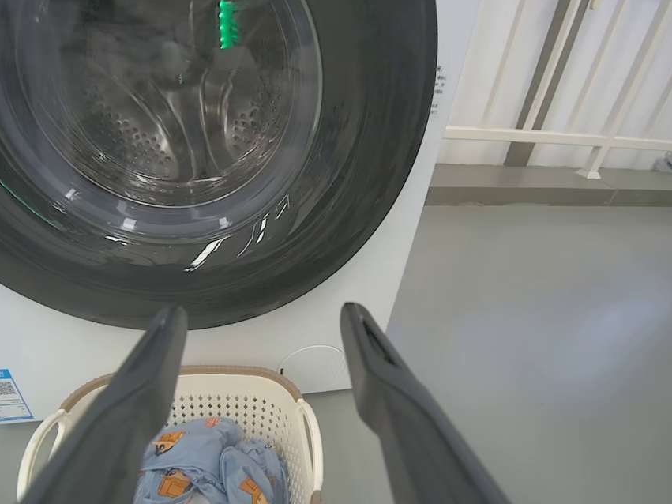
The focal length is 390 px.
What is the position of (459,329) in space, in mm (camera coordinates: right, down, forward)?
(249, 159, 854)

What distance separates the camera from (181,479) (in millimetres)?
416

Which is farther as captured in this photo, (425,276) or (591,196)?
(591,196)

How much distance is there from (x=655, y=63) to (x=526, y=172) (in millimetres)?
531

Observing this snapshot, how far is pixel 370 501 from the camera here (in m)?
0.516

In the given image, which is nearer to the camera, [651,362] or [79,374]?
[79,374]

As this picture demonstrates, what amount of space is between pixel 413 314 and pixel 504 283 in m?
0.300

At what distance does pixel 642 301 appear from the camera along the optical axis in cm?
104.8

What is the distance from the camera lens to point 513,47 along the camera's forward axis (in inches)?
51.43

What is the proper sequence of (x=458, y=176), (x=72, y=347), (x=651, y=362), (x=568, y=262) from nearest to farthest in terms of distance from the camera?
(x=72, y=347)
(x=651, y=362)
(x=568, y=262)
(x=458, y=176)

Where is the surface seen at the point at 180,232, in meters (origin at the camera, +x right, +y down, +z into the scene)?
(-0.173, -0.021, 0.421)

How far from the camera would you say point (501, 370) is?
0.769 meters

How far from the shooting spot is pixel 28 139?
0.323m

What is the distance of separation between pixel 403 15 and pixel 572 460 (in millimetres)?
656

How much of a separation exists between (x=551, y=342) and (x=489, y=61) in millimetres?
923

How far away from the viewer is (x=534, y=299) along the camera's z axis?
39.17 inches

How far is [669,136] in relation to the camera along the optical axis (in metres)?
1.671

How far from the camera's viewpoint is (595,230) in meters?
1.386

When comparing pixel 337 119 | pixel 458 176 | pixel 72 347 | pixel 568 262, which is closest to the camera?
pixel 337 119

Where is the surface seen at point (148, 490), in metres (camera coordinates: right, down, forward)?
(-0.202, 0.262, 0.402)

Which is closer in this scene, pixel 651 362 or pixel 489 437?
pixel 489 437

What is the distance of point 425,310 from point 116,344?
63.9 centimetres

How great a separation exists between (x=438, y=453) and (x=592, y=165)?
1839 mm
